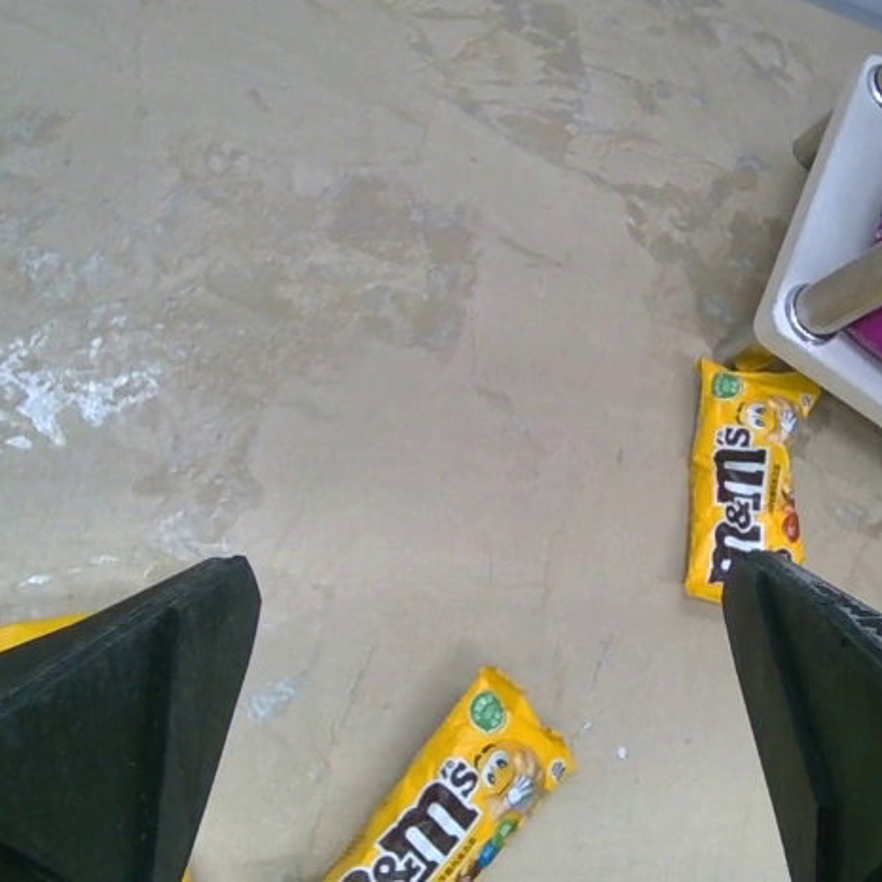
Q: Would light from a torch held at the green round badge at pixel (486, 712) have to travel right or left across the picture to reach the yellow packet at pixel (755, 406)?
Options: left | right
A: right
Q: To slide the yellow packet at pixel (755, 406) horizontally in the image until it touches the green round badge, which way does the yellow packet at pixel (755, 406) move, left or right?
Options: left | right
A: left
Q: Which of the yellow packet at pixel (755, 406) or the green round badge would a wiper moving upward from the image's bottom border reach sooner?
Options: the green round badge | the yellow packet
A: the green round badge
